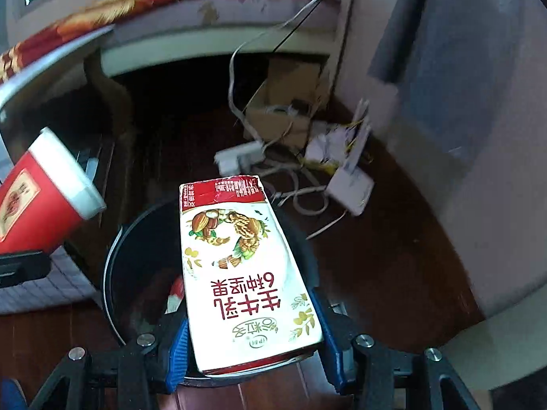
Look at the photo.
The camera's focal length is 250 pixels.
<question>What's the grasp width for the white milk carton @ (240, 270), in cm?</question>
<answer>5.0 centimetres</answer>
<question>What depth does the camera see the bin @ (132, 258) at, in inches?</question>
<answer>11.5 inches</answer>
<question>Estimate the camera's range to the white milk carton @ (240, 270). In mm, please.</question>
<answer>105 millimetres</answer>
